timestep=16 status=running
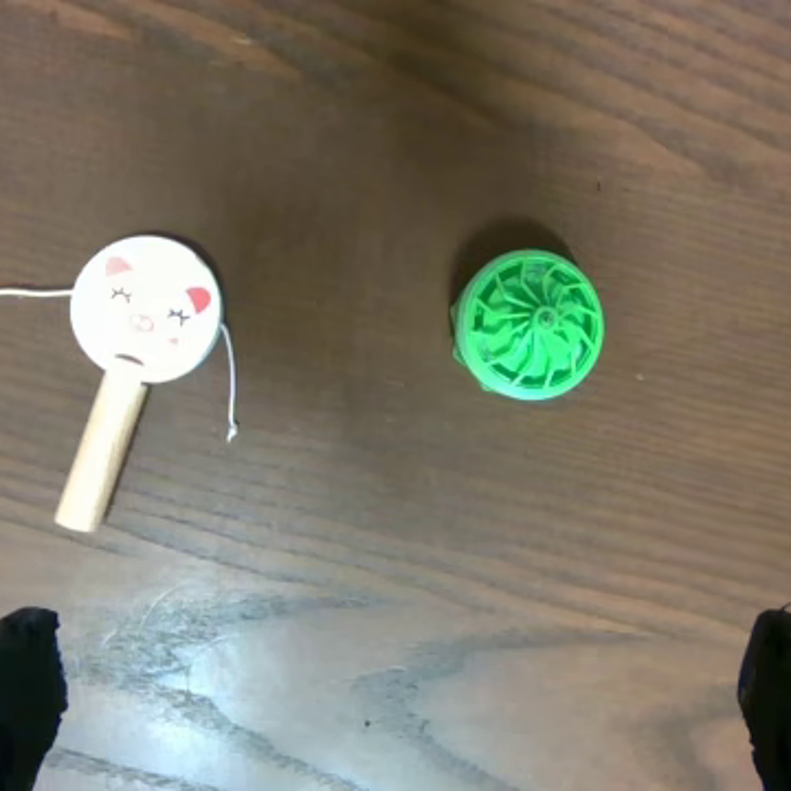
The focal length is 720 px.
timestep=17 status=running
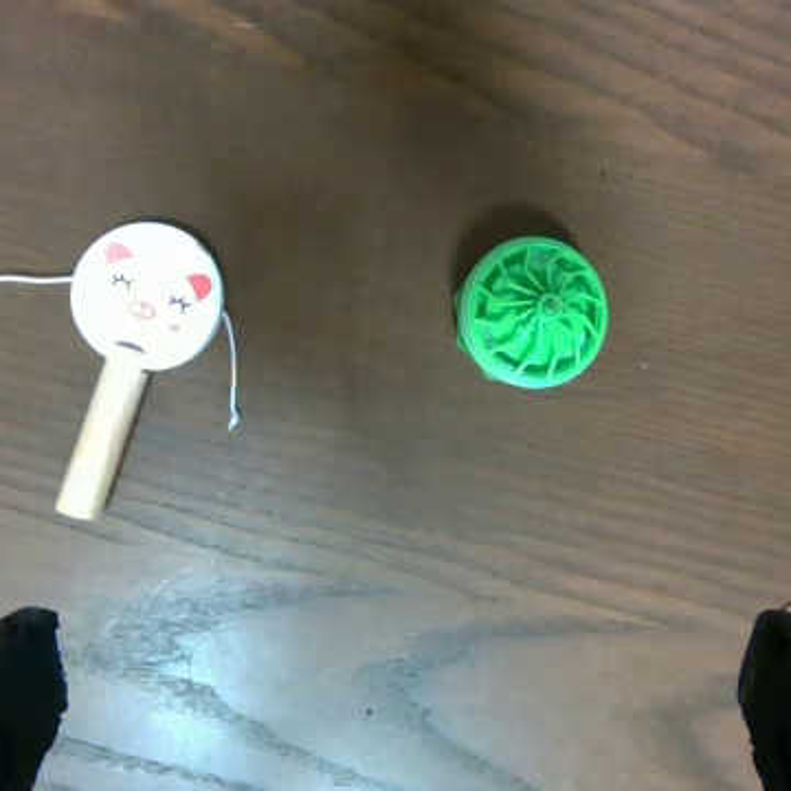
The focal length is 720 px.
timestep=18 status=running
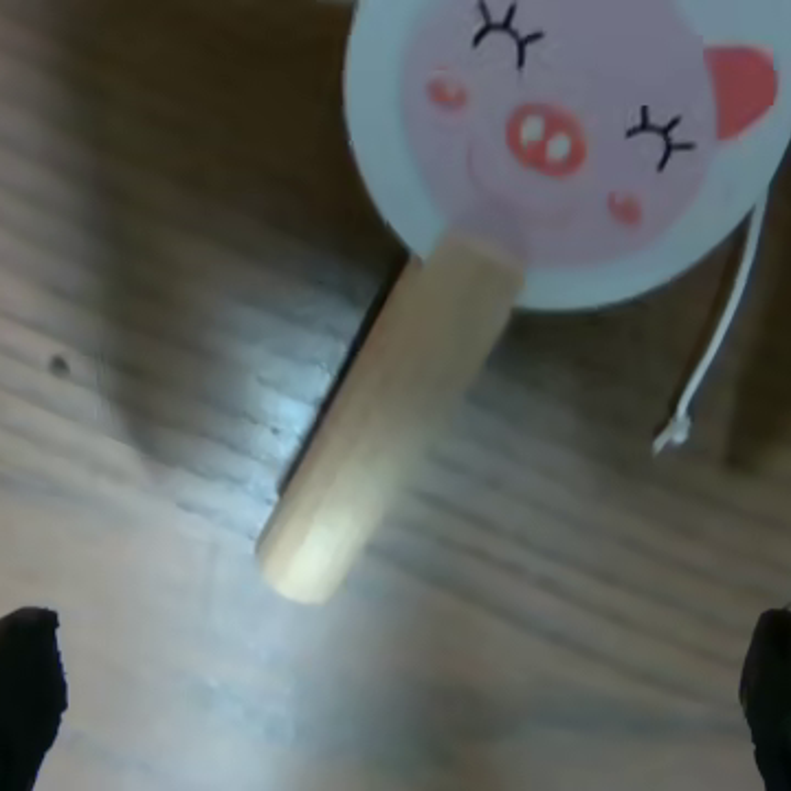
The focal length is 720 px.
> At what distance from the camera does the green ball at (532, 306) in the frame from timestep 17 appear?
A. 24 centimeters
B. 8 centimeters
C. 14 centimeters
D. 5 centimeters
A.
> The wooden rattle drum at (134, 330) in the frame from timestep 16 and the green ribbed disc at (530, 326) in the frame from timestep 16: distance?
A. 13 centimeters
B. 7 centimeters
A.
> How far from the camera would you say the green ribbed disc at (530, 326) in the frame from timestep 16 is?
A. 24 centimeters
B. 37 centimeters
A.
